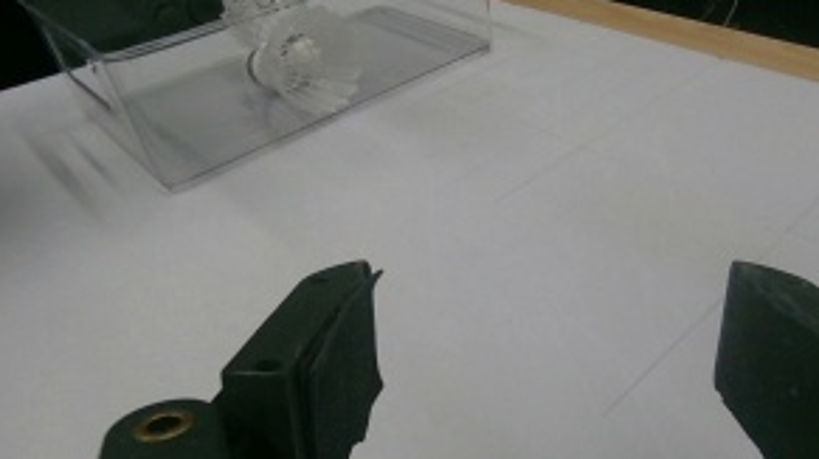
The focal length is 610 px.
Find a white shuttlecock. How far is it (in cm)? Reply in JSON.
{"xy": [305, 60], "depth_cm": 34.6}
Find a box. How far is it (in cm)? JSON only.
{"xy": [178, 83], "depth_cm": 30.4}
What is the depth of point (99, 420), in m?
0.223
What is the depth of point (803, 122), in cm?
34.2
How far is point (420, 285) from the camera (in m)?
0.264
